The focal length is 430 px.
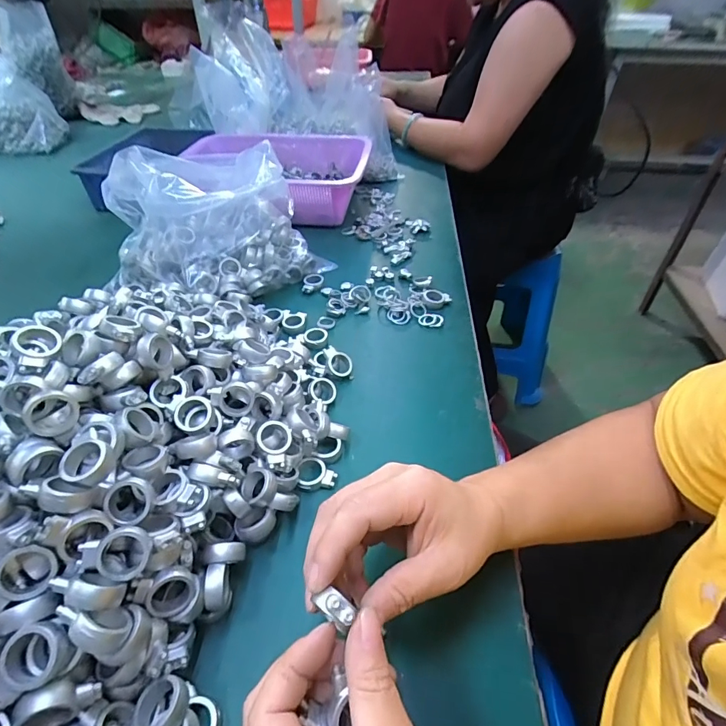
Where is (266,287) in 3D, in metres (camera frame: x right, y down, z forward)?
(-0.116, -0.090, 0.509)

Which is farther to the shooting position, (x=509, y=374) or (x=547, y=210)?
(x=509, y=374)

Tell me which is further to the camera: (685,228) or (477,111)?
(685,228)

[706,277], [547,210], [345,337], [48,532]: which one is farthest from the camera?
[706,277]

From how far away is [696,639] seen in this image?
20.2 centimetres

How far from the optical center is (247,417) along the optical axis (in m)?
0.317

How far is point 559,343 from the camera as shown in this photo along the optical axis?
1426 mm

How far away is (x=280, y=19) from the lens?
1517mm

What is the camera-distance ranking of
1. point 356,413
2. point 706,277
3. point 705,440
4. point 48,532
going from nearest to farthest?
point 48,532
point 705,440
point 356,413
point 706,277

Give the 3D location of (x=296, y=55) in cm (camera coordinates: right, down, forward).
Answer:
(-19.2, -89.1, 123.3)

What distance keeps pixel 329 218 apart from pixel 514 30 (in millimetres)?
373

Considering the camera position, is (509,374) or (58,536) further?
(509,374)

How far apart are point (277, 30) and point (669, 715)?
2.024 metres

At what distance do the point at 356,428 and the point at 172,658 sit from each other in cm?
20.1

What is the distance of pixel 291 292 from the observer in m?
0.537

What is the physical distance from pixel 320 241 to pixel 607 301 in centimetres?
139.1

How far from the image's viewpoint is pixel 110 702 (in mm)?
215

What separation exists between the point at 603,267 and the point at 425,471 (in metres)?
1.795

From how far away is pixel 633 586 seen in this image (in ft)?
1.316

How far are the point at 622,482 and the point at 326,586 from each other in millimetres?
210

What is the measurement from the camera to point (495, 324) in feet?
4.752

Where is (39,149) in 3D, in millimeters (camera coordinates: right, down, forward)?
(-687, -453, 902)

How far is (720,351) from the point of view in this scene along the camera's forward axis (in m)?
1.293
